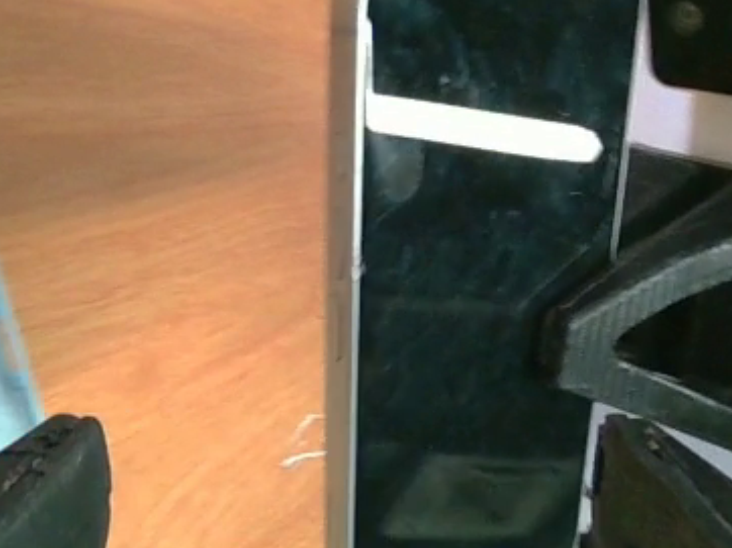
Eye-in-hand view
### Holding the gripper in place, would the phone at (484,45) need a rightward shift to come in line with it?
No.

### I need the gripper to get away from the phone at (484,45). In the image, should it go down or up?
Down.

